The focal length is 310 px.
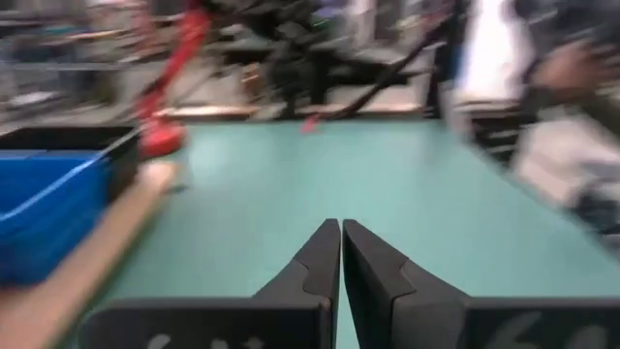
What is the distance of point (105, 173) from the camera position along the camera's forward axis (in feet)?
1.081

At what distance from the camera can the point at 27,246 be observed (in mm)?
239

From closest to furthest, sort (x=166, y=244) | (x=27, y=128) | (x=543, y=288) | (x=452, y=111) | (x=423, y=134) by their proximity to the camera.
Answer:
(x=543, y=288) < (x=166, y=244) < (x=27, y=128) < (x=423, y=134) < (x=452, y=111)

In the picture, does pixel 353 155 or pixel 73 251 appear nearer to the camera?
pixel 73 251

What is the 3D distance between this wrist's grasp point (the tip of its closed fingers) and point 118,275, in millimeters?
251

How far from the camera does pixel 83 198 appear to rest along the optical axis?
29.5 centimetres

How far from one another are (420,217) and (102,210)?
1.106 ft

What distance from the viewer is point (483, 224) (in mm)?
324

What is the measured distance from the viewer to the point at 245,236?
31.3cm

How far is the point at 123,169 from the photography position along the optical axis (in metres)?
0.360

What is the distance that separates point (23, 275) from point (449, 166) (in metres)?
0.463

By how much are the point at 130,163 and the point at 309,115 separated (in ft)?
1.051

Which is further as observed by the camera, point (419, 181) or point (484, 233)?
point (419, 181)

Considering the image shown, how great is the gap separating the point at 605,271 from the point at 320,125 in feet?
1.340

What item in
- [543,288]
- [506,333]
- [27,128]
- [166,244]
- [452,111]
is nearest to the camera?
[506,333]

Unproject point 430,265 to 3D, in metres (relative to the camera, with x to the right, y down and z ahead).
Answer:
(0.104, 0.078, 0.277)

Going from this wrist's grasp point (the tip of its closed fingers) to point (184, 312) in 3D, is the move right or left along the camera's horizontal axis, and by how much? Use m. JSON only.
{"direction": "left", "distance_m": 0.024}

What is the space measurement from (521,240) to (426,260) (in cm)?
10.3

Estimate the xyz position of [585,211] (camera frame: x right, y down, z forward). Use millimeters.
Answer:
(298, 38, 339)

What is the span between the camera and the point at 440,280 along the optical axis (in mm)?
64

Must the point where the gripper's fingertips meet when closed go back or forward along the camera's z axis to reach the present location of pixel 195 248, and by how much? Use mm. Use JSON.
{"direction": "forward", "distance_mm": 190}

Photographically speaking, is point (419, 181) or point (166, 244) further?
point (419, 181)

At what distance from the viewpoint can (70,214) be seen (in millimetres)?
278

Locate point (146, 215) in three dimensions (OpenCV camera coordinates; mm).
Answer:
(-181, 42, 340)

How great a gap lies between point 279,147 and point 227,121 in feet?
0.477

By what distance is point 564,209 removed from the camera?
34.1 centimetres

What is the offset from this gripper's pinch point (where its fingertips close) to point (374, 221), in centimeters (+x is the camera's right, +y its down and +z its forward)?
(5.5, 2.7, 22.0)
